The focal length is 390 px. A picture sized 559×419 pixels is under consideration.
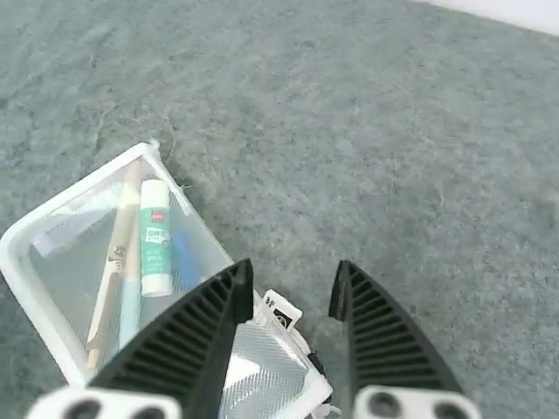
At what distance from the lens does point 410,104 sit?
38.2 centimetres

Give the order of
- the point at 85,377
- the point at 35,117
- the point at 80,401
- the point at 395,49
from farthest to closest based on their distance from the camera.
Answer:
the point at 395,49 > the point at 35,117 > the point at 85,377 > the point at 80,401

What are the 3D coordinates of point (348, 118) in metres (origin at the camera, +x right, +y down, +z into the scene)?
(0.056, -0.085, 0.365)

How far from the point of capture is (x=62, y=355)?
0.793 ft

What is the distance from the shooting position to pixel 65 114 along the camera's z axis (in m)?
0.32

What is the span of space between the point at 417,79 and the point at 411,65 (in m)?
0.02

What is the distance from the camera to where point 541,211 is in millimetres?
350

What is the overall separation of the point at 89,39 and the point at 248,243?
240mm

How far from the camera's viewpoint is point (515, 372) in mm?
293

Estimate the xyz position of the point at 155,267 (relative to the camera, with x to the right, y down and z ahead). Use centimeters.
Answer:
(-9.5, 4.1, 28.2)

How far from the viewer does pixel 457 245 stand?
326 millimetres

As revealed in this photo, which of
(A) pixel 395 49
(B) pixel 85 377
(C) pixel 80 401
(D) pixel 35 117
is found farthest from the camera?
(A) pixel 395 49

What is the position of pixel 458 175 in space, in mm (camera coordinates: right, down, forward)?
(154, -31, 355)

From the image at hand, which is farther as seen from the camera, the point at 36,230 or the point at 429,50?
the point at 429,50

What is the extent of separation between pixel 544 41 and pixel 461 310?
0.32m

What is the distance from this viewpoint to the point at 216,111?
0.34m

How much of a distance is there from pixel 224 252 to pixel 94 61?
8.28 inches

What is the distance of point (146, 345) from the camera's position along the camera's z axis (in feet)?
0.30

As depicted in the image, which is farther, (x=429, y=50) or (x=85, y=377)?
(x=429, y=50)

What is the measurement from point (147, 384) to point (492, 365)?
29.0 cm

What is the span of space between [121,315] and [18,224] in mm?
97

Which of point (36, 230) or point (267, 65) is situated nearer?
point (36, 230)

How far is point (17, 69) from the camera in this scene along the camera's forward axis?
1.096ft
